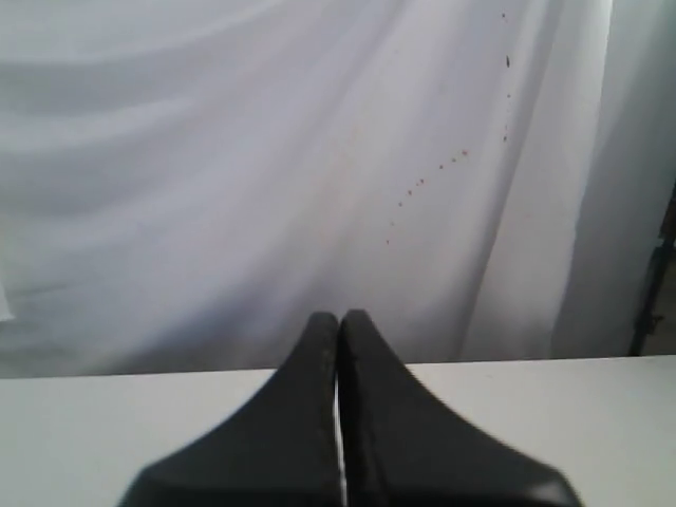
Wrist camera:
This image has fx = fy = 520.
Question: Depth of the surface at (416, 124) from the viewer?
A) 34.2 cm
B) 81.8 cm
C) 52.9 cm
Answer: B

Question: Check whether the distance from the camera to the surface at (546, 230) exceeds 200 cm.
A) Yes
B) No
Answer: B

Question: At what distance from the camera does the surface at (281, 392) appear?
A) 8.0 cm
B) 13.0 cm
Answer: A

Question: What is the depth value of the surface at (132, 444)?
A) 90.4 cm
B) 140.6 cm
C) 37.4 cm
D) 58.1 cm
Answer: D

